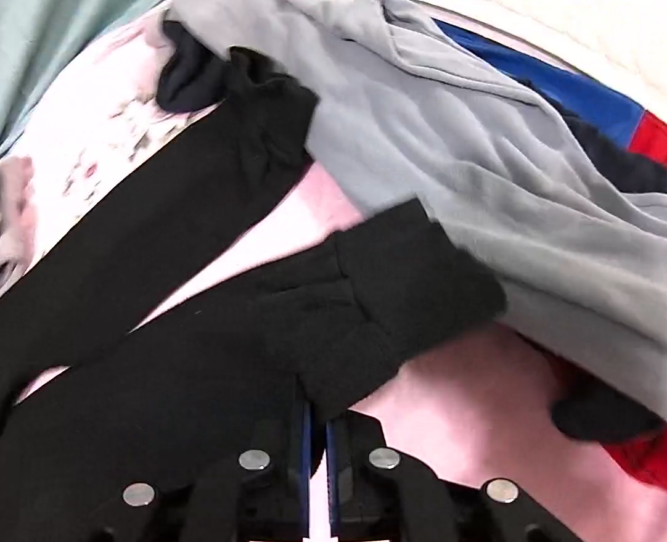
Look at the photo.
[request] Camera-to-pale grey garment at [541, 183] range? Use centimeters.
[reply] ~17.2 cm
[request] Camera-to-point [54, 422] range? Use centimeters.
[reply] ~23.0 cm
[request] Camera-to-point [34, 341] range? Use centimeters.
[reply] ~27.1 cm
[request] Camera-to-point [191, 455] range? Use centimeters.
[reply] ~19.6 cm
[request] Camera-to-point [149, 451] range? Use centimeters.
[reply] ~20.2 cm
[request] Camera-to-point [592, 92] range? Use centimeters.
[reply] ~18.5 cm
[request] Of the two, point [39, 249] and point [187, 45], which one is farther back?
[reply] Point [39, 249]
